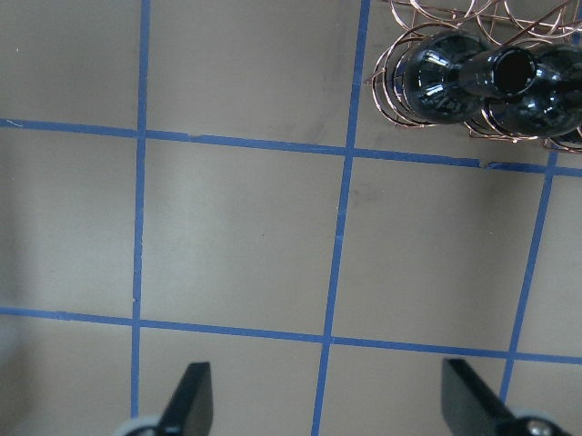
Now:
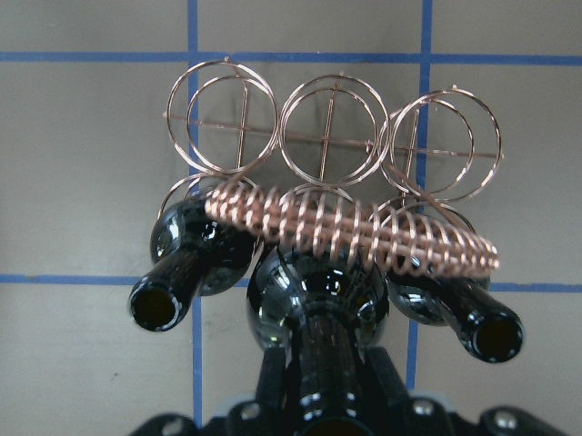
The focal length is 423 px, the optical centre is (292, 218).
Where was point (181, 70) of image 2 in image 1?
out of view
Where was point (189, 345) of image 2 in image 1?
[335, 212]
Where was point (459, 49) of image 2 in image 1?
out of view
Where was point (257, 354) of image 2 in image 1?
[396, 225]
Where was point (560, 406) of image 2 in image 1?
out of view
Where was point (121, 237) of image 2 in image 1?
[284, 103]
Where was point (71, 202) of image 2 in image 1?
[240, 65]
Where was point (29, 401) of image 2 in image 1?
[178, 255]
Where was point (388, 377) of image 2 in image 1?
on the gripper
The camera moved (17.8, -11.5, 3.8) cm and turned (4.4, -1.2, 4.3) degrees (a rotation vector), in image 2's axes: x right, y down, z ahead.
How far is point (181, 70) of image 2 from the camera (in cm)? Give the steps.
Match in image 1: out of view, so can't triangulate
Depth ≈ 43.7 cm
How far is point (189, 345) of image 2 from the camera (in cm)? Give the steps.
Match in image 1: (335, 212)
Lens distortion: small
Corrected for the turn = (335, 212) rotated by (-4.4, 1.2, -4.3) degrees = (345, 241)
Shift in x = 345 − 189 = 156 px
Pixels from centre = 345 − 292 = 53 px
Depth = (focal length × move right − pixels from centre × move ahead) / shift = (423 × 17.8 − 53 × 3.8) / 156 = (7529.4 − 201.4) / 156 = 7328 / 156 = 47.0 cm
